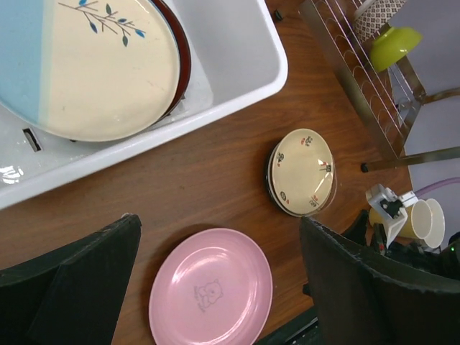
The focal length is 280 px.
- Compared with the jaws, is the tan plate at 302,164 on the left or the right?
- right
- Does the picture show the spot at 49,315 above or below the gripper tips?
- below
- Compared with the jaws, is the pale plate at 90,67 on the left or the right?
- left
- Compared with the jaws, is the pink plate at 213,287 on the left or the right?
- left
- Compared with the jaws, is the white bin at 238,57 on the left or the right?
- right
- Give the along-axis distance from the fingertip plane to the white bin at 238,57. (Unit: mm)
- 281 mm
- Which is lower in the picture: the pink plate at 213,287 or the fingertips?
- the pink plate at 213,287
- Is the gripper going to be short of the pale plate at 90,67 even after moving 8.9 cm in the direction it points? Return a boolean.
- true
